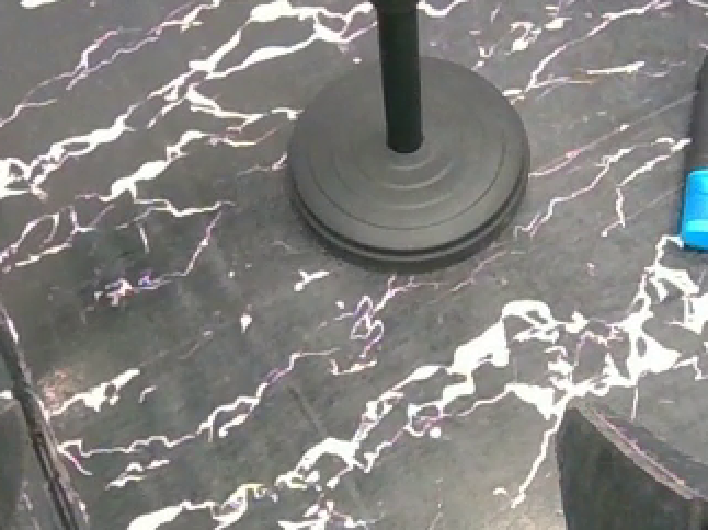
Q1. the camera and the surface at (430,68) less than 80 centimeters apart?
1) No 2) Yes
A1. 2)

Q2. For this image, determine the depth of the surface at (467,318).
1) 73.0 centimeters 2) 41.5 centimeters 3) 23.6 centimeters
A2. 2)

Q3. Does the surface at (73,121) lie farther from the camera than the surface at (695,349)?
1) No 2) Yes
A3. 2)

Q4. I'm trying to tell which is farther from the camera, the surface at (297,7) or the surface at (627,316).
1) the surface at (297,7) 2) the surface at (627,316)
A4. 1)

Q5. Determine the distance from the surface at (73,121) to the surface at (467,318).
1) 42.5 centimeters 2) 151.0 centimeters 3) 80.1 centimeters 4) 22.6 centimeters
A5. 4)

Q6. What depth does the camera see the surface at (684,150) at?
1) 66.0 centimeters 2) 44.6 centimeters 3) 97.6 centimeters
A6. 2)

